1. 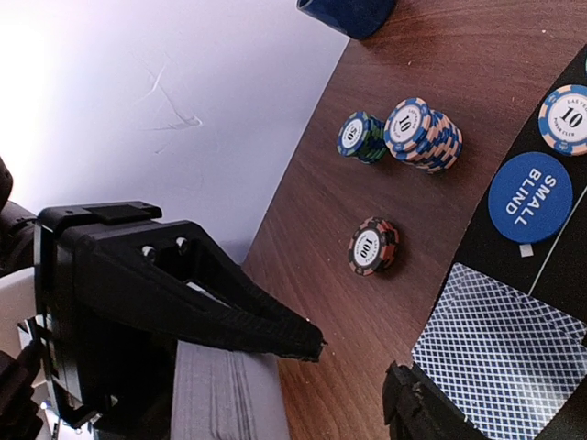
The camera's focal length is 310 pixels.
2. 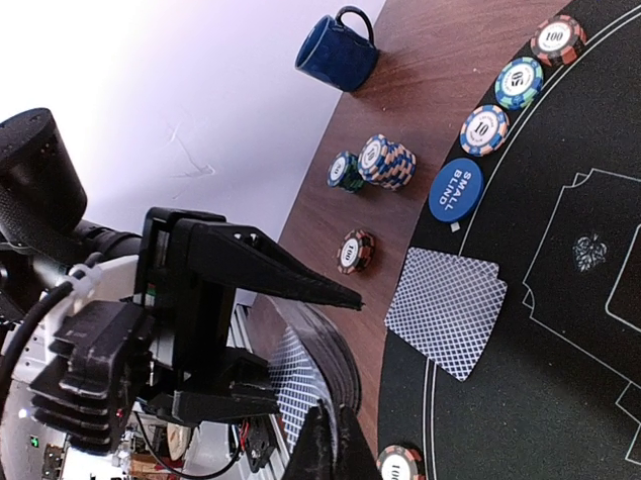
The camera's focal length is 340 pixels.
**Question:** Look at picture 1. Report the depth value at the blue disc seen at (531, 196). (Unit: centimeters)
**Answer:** 12.5

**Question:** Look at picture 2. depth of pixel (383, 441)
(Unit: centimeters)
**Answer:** 21.1

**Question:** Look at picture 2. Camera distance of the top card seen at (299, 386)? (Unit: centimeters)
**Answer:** 13.0

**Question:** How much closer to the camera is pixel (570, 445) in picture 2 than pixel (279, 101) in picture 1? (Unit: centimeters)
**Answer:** 32.8

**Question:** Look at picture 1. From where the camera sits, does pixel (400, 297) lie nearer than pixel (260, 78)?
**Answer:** Yes

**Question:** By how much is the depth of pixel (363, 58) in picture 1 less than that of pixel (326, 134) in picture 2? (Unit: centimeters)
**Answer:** 16.9

